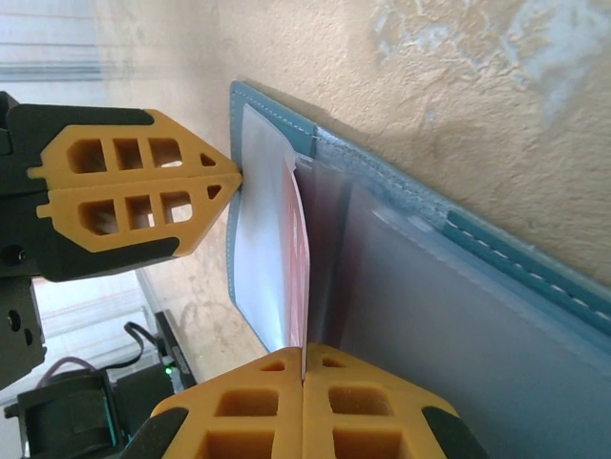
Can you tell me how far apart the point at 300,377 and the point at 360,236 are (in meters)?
0.04

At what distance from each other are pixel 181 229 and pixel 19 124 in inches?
2.12

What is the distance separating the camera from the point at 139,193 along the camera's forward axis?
0.394ft

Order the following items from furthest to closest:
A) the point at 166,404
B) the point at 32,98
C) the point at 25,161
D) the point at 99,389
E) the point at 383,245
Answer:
the point at 32,98
the point at 99,389
the point at 25,161
the point at 383,245
the point at 166,404

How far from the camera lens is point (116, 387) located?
1.230ft

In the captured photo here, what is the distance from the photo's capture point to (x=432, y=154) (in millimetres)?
72

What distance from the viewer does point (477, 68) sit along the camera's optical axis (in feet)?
0.20

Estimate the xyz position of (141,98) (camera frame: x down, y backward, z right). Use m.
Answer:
(-0.099, -0.290, -0.125)

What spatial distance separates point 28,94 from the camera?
485 millimetres

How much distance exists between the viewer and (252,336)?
18.9 centimetres

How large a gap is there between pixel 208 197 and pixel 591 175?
11.0cm

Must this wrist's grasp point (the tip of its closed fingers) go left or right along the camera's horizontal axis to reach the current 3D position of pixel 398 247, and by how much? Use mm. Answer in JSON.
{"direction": "right", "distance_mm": 20}

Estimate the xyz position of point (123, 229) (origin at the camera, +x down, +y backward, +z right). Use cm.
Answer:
(0.1, -11.6, -5.6)

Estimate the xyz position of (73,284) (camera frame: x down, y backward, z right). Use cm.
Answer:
(9.6, -62.6, -38.6)

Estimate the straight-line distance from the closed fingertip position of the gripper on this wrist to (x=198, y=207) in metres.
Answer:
0.07

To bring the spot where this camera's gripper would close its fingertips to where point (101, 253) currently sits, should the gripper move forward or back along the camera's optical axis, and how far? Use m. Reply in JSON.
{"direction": "forward", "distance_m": 0.018}

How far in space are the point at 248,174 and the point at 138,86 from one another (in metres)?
0.21

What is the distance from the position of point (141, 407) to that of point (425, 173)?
1.296ft

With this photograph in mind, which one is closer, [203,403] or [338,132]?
[203,403]

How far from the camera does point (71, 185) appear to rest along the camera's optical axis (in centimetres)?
11.0

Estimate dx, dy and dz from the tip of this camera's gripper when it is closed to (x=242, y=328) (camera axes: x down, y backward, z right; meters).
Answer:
(0.020, -0.107, -0.033)

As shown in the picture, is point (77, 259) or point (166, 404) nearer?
point (166, 404)

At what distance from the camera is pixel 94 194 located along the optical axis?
113 millimetres

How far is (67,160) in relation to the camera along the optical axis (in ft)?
0.36

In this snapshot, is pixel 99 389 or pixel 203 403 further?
pixel 99 389

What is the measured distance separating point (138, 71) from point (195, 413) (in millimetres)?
281

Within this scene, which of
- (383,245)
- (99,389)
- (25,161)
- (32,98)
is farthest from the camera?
(32,98)
